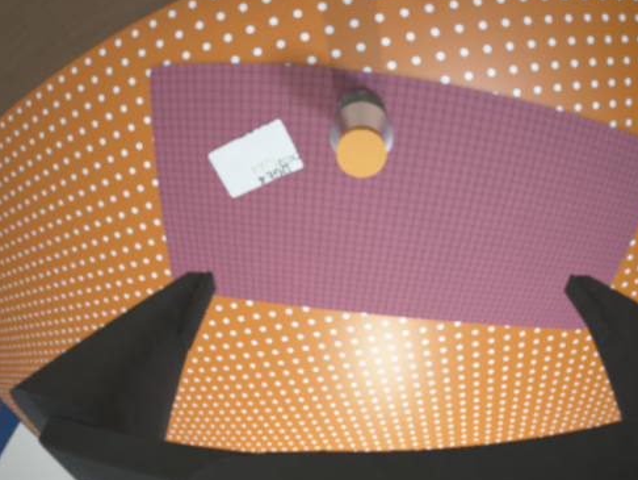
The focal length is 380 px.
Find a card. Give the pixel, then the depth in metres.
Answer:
(256, 158), 0.375 metres

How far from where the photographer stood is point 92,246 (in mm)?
459

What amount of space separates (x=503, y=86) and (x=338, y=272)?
269 millimetres

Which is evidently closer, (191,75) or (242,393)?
(191,75)

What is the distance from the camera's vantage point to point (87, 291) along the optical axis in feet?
1.66

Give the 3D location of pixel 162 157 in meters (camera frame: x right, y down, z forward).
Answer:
(-0.170, -0.090, 0.384)

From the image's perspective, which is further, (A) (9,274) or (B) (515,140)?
(A) (9,274)

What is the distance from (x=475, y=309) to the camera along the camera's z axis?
44.5 centimetres

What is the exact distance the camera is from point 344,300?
1.497 feet

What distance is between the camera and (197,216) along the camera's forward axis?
41.7 centimetres

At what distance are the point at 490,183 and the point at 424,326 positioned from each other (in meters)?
0.20

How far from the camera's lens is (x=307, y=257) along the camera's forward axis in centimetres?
43.0

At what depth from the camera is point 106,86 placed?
1.141 feet

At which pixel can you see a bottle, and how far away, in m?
(361, 140), 0.218 m

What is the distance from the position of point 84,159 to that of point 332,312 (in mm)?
362

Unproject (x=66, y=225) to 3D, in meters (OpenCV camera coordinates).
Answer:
(-0.348, -0.023, 0.447)

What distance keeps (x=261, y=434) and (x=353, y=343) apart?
1.021 ft

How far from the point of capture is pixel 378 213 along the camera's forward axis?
394 mm
